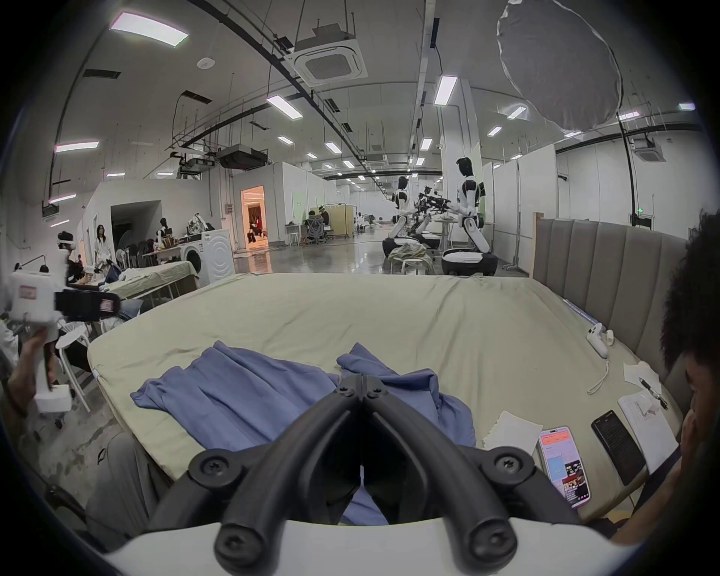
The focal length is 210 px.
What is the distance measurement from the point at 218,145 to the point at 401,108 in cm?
672.7

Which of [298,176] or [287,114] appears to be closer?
[287,114]

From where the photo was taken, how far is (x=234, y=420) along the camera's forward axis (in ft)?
0.892

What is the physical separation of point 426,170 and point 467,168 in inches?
256.31

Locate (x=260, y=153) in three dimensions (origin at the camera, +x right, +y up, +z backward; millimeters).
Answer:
(-3521, 4797, -6082)

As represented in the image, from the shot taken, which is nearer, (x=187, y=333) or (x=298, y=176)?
(x=187, y=333)

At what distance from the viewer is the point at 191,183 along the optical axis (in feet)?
17.929

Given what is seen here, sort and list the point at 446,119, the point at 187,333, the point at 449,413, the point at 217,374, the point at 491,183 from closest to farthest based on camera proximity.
the point at 449,413
the point at 217,374
the point at 187,333
the point at 491,183
the point at 446,119

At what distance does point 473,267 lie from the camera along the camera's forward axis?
7.617 feet

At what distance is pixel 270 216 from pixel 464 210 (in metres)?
6.911

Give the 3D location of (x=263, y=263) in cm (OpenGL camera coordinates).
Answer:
(-228.3, 58.8, -472.9)

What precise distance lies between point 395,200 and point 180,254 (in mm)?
3739

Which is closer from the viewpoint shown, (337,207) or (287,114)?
(287,114)

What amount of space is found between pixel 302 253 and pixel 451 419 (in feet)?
18.858

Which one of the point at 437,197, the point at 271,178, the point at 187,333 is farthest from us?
the point at 271,178

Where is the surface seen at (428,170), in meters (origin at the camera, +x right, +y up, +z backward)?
(2.734, 4.723, -7.463)

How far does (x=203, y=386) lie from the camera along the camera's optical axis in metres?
0.332

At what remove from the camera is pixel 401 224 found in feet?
12.882

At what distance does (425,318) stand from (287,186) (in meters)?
7.919

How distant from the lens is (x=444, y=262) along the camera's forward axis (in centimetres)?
254.1

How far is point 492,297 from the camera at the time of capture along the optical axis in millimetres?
758

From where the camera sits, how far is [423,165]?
7465 mm

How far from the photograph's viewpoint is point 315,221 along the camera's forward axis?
7.102m
